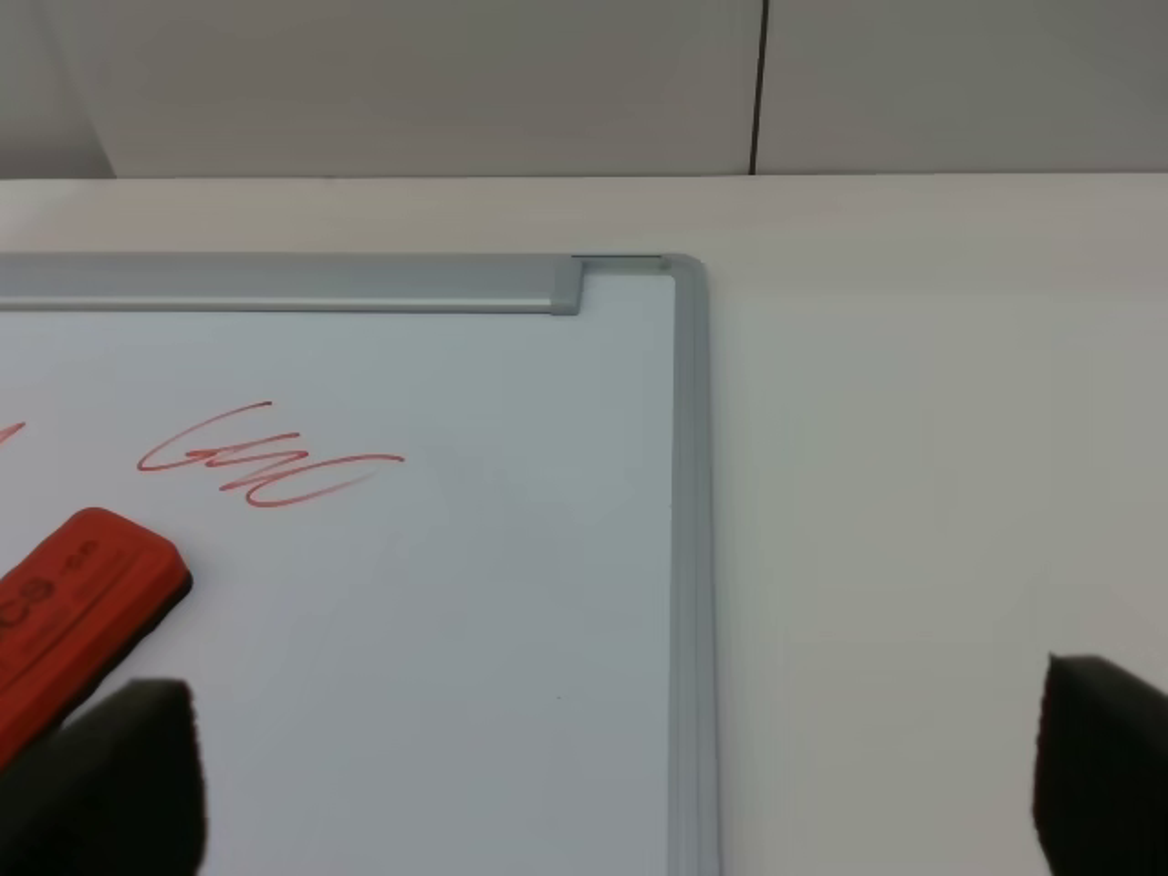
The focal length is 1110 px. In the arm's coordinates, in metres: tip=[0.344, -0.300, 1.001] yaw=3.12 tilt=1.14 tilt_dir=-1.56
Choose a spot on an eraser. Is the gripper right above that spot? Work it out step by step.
Eraser: pixel (103, 579)
Spot straight below the gripper: below the picture
Offset right in the picture: about -0.192 m
Offset up in the picture: about 0.194 m
Picture right, in the arm's axes = (cos(yaw), sin(yaw)) = (cos(3.12), sin(3.12)) = (-1.000, 0.022)
Picture up, in the arm's axes = (-sin(yaw), cos(yaw)) = (-0.022, -1.000)
Move = offset right * picture right + offset up * picture up = -0.192 * (-1.000, 0.022) + 0.194 * (-0.022, -1.000) = (0.188, -0.198) m
Target = tip + move = (0.344, -0.300) + (0.188, -0.198) = (0.532, -0.498) m
Distance to move = sqrt(0.188^2 + (-0.198)^2) = 0.273 m
Lined up (within 0.02 m)? 0.273 >= 0.02, so no
